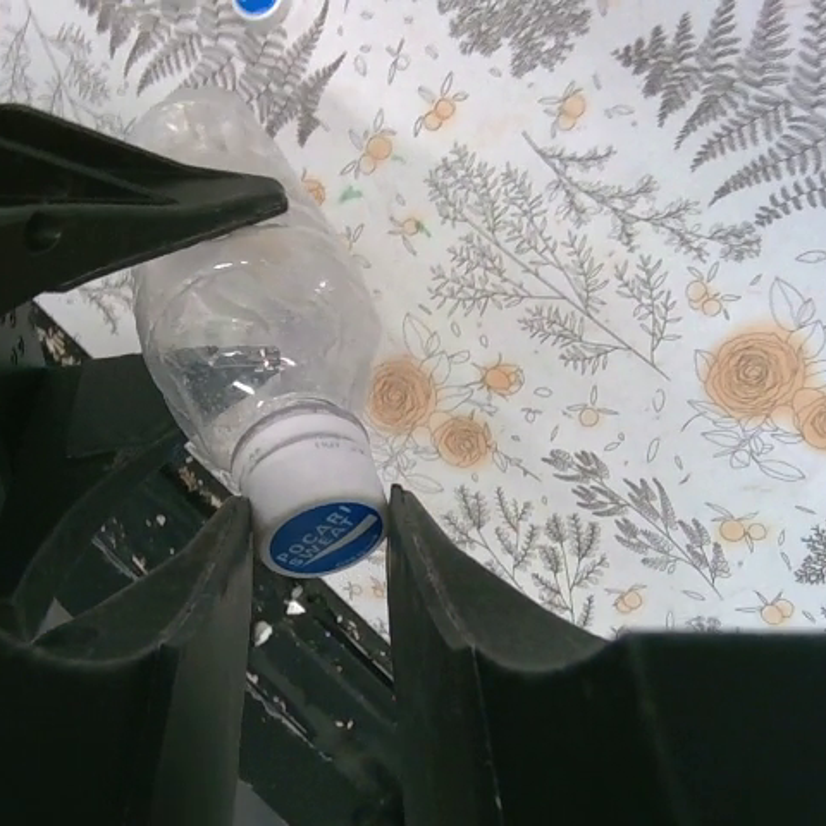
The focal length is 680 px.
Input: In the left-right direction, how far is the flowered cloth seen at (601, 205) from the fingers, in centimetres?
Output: Right by 13.1 centimetres
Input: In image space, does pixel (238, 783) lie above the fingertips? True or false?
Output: False
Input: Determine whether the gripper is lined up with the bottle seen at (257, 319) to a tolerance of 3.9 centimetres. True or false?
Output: True
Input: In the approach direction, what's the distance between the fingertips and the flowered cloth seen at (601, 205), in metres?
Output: ~0.206 metres
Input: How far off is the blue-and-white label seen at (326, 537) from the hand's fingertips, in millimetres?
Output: ~11 millimetres
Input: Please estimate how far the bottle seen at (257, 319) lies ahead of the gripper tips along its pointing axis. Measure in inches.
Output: ~1.7 inches
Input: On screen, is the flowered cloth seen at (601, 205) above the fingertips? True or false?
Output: True
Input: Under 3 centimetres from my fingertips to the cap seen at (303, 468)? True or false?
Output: True
